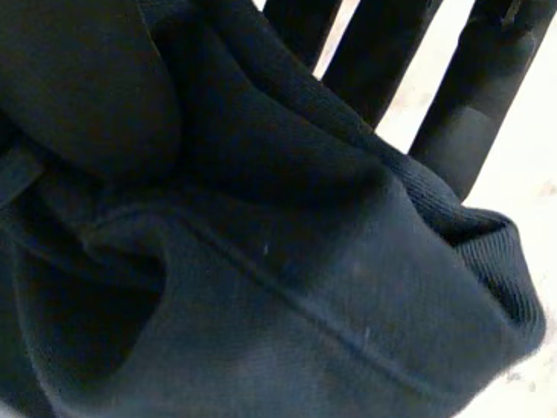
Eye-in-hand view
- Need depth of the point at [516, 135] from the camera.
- 23.5 in.
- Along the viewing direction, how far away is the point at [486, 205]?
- 23.7 in.
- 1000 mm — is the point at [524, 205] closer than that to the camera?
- Yes.
